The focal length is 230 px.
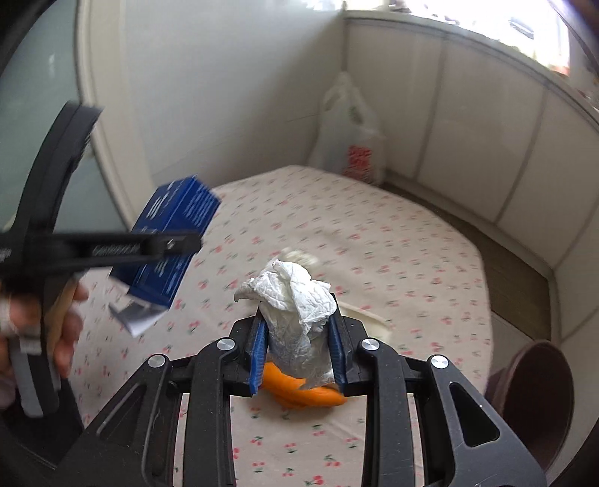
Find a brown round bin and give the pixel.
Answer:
(532, 397)

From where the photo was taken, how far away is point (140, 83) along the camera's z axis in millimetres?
307

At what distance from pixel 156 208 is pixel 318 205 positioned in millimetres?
303

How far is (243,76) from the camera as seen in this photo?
496 millimetres

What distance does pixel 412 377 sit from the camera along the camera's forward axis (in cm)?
6.0

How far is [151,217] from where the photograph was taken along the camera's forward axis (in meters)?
0.194

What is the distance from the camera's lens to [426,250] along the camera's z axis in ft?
1.164

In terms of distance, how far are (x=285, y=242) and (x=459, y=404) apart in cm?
33.4

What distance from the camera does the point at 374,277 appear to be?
12.61 inches

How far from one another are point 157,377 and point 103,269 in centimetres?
39.6

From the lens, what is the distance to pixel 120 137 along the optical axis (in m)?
0.267

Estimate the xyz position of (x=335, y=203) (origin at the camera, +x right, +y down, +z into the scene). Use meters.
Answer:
(0.070, -0.081, 0.443)

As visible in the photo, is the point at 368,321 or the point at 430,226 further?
the point at 430,226

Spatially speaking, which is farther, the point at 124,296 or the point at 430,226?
the point at 430,226

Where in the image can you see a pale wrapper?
[367, 318]

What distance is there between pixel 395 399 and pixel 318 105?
92.9 centimetres

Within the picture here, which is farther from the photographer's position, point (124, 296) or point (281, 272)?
point (124, 296)

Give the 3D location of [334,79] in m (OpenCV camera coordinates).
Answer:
(0.141, -0.663, 0.743)

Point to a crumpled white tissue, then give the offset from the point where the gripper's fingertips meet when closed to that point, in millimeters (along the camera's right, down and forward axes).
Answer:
(292, 296), offset (-4, -14, -31)

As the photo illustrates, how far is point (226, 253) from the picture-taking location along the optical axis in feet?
1.146
